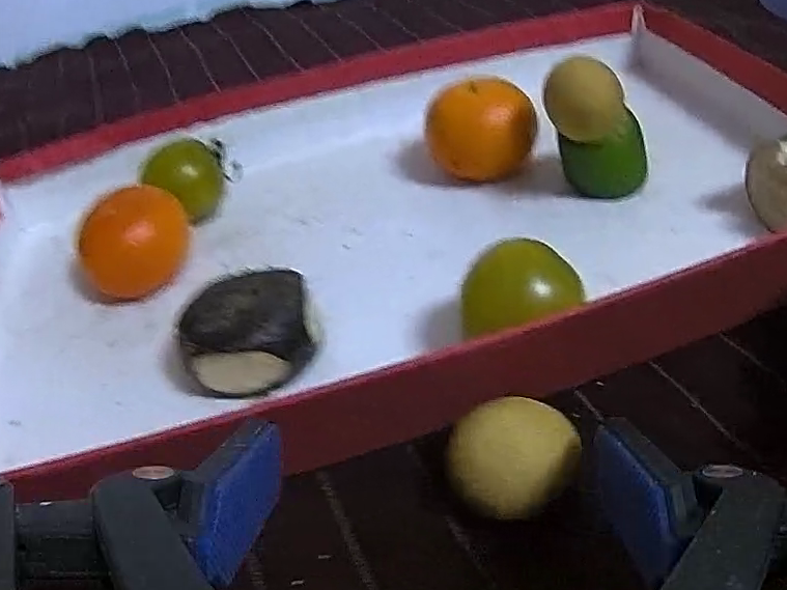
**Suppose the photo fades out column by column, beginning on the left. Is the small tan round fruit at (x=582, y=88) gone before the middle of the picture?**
no

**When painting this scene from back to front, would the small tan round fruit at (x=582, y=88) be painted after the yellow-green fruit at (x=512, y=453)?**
no

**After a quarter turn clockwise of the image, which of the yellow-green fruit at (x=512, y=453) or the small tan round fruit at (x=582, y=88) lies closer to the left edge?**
the yellow-green fruit

